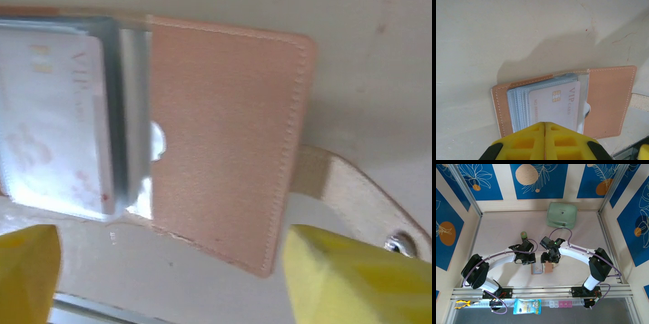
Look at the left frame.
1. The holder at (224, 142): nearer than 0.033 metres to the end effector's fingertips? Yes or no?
No
